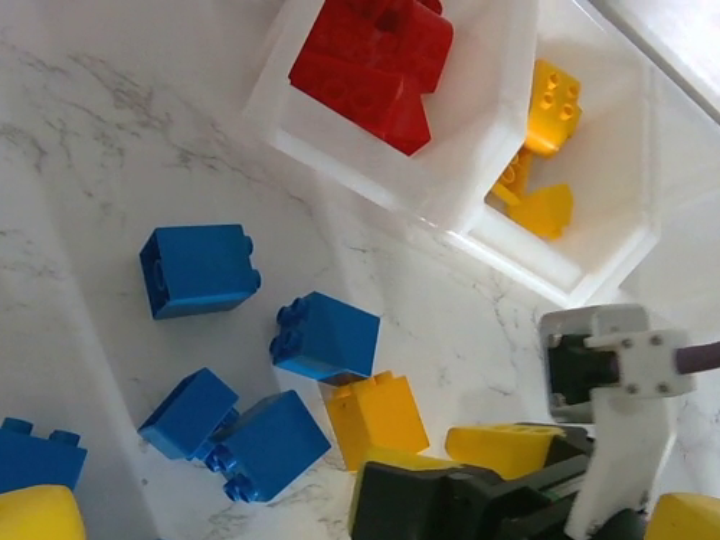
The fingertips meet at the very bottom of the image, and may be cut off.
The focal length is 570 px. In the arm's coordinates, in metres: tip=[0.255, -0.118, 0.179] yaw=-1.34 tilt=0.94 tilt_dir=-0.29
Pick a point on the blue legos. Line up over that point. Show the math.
Blue legos: pixel (199, 268)
Spot straight below the gripper: (134, 499)
Offset right in the picture ≈ 0.009 m
Offset up in the picture ≈ 0.094 m
Picture right, in the arm's axes = (cos(yaw), sin(yaw)) = (cos(-1.34), sin(-1.34)) = (0.229, -0.973)
Picture up, in the arm's axes = (-sin(yaw), cos(yaw)) = (0.973, 0.229)
Move = offset right * picture right + offset up * picture up = 0.009 * (0.229, -0.973) + 0.094 * (0.973, 0.229) = (0.094, 0.013) m
New position = tip + move = (0.255, -0.118) + (0.094, 0.013) = (0.349, -0.105) m
Distance to move = sqrt(0.094^2 + 0.013^2) = 0.095 m
Already lined up (within 0.02 m)? 0.095 >= 0.02, so no
